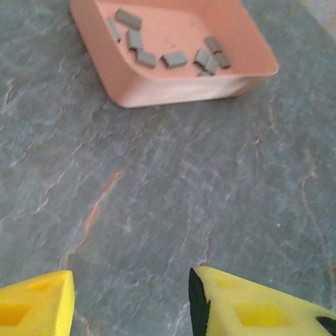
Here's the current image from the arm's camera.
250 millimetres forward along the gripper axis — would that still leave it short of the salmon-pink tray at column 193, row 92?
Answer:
no
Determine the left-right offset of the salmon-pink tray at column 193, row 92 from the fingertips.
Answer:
52 millimetres to the right
